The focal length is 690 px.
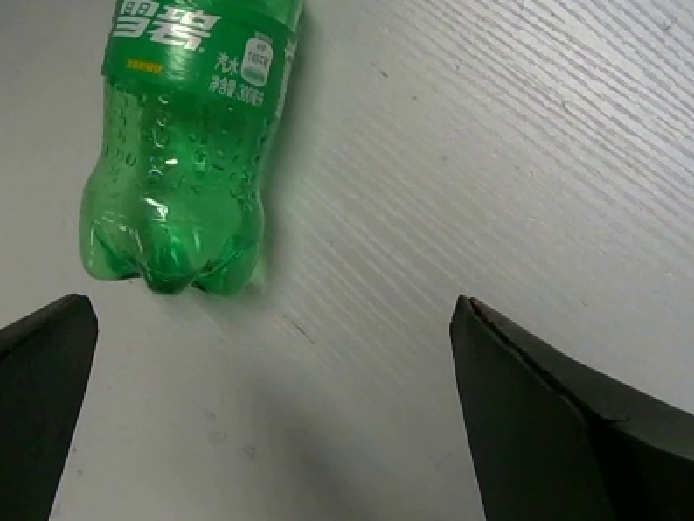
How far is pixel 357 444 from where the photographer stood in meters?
0.25

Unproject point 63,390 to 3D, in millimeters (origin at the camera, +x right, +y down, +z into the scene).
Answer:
(-55, 25, 129)

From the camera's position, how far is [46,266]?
0.941ft

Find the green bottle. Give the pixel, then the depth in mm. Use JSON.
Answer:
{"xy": [187, 70], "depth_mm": 202}

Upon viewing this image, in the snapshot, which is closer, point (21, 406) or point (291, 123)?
point (21, 406)

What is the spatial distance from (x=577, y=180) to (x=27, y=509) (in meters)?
0.18

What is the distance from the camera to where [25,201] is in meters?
0.29

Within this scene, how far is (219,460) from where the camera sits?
26.7cm

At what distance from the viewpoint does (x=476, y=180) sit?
0.23 metres

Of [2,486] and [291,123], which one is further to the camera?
[291,123]

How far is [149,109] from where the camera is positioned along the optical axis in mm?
207

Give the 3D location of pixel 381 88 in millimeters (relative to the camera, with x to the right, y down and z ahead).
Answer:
(12, -61, 243)

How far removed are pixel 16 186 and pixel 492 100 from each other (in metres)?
0.20

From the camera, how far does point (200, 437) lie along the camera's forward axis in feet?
0.88

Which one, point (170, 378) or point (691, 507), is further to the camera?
point (170, 378)

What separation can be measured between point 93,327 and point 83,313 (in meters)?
0.01

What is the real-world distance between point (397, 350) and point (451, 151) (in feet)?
0.24

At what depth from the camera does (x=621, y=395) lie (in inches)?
3.78
